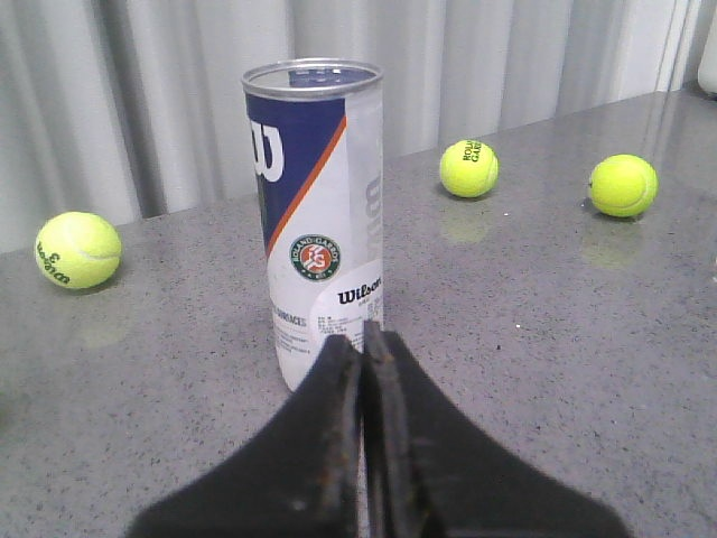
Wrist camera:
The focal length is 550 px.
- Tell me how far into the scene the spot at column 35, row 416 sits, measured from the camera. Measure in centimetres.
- 36.0 centimetres
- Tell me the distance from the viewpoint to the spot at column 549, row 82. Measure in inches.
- 36.9 inches
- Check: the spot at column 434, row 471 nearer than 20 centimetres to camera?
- Yes
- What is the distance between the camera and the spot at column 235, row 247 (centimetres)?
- 55.3 centimetres
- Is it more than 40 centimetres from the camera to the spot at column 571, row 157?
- Yes
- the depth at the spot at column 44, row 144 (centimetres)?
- 56.8 centimetres
